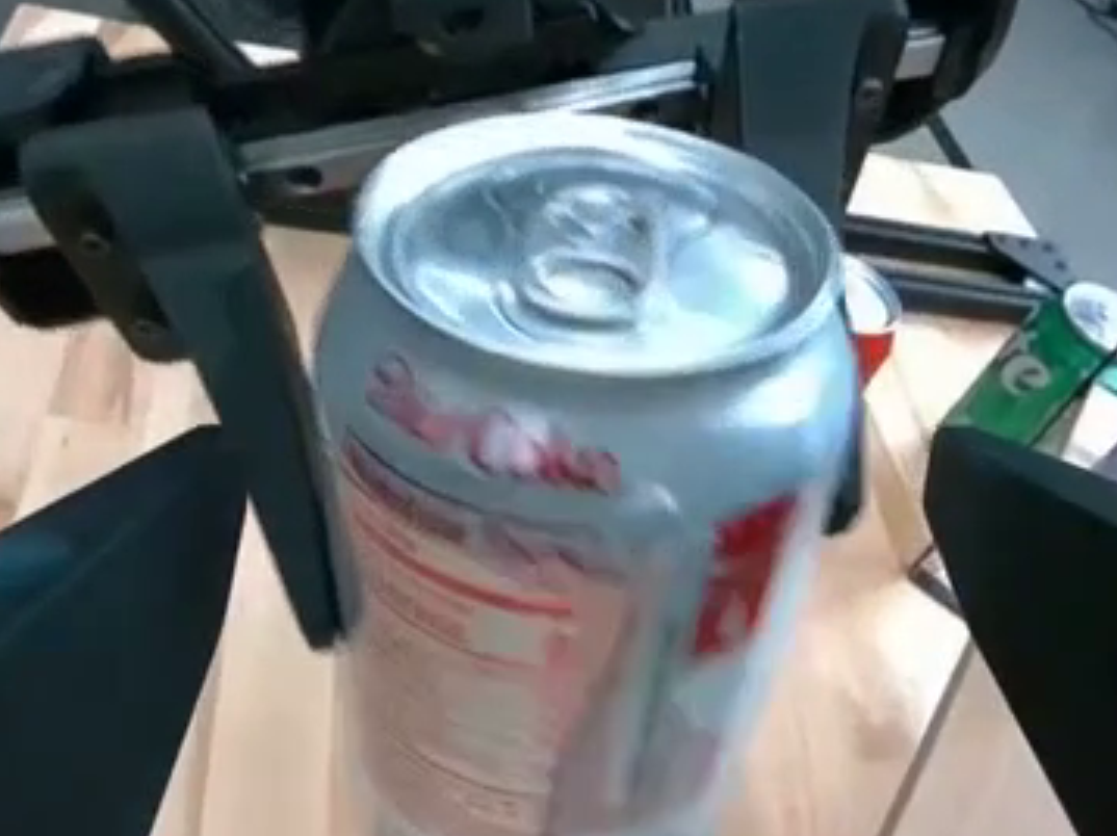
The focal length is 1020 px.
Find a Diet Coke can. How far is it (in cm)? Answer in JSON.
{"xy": [588, 360], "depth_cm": 9.8}
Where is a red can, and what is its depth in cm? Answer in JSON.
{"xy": [872, 297], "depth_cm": 46.7}
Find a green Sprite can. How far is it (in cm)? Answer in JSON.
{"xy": [1077, 329], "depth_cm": 48.8}
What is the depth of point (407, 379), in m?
0.103
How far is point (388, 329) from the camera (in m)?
0.103
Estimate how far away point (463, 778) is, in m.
0.132
